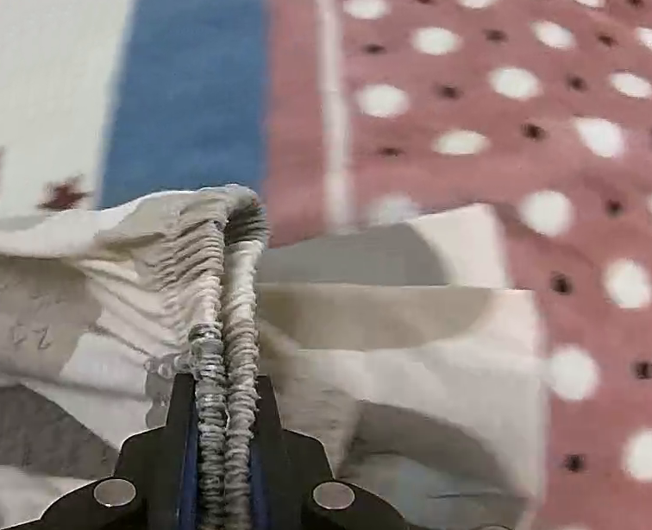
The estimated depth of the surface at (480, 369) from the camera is 149 millimeters.
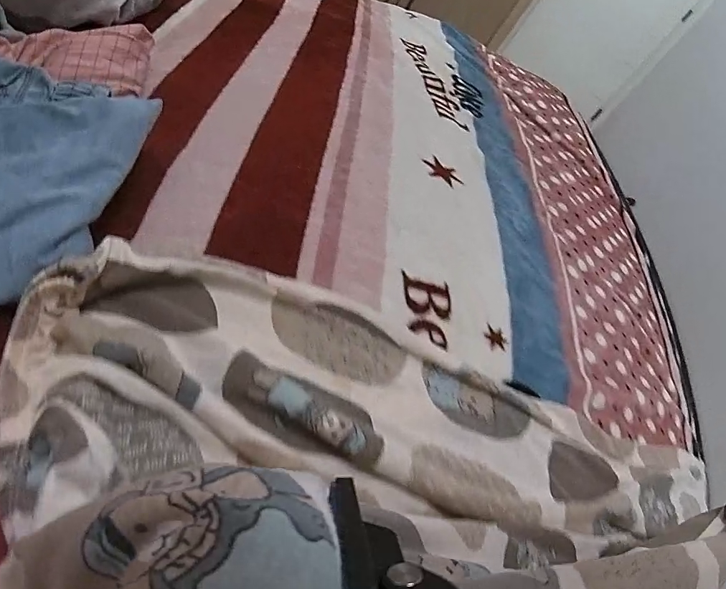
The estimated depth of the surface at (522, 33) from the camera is 2035 millimeters.
